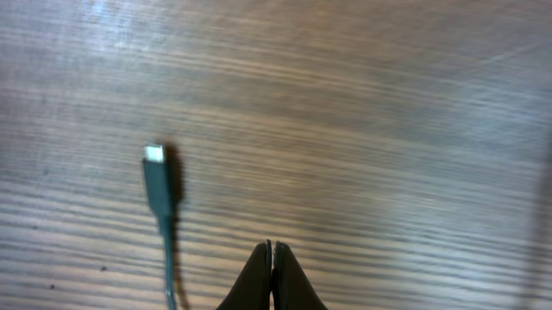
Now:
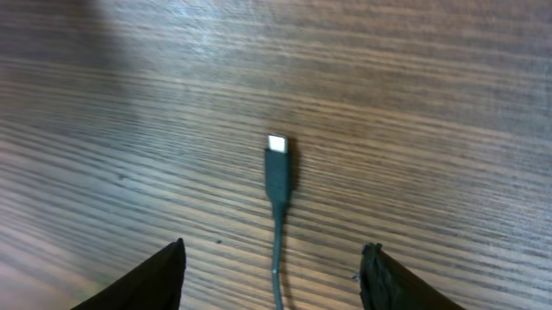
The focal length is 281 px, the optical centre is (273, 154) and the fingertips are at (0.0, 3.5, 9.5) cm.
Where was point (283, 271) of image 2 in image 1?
[180, 291]
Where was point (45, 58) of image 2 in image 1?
out of view
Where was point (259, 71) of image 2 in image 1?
[124, 79]
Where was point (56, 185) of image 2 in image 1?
out of view
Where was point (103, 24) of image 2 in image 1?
out of view
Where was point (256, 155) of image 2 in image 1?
[133, 169]
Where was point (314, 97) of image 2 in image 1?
[184, 106]
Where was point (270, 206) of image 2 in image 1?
[155, 221]
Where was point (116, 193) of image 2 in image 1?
out of view
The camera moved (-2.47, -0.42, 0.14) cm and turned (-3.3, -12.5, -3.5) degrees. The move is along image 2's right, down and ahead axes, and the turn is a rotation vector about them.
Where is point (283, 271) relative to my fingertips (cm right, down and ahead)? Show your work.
In image 1: (180, 291)
Lens distortion: small
Corrected for the turn = (180, 291) rotated by (3.3, 12.5, 3.5) degrees = (239, 262)
Disparity in x = 239 - 283 = -44 px
Pixels from centre = 239 - 273 = -34 px
Depth = (focal length × move right - pixels from centre × move ahead) / disparity = (281 × (-2.47) - (-34) × 0.14) / (-44) = (-694.07 - (-4.76)) / (-44) = -689.31 / (-44) = 15.7 cm
Right of the camera = (x - centre x) × depth / focal length = (283 - 273) × 15.7 / 281 = 0.6 cm
Down from the camera = (y - centre y) × depth / focal length = (271 - 154) × 15.7 / 281 = 6.5 cm
From the fingertips = (right, down, depth) - fingertips = (0.6, 6.5, 15.7) - (0.0, 3.5, 9.5) = (0.6, 3.0, 6.2) cm
Would closing now pinch that exact spot? no
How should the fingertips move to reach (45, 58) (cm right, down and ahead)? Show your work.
In image 1: out of view, so can't triangulate
Depth ≈ 13.5 cm
Right of the camera ≈ -11.1 cm
Down from the camera ≈ -4.7 cm
From the fingertips = (right, down, depth) - fingertips = (-11.1, -4.7, 13.5) - (0.0, 3.5, 9.5) = (-11.1, -8.2, 4.0) cm
Would closing now pinch that exact spot? no
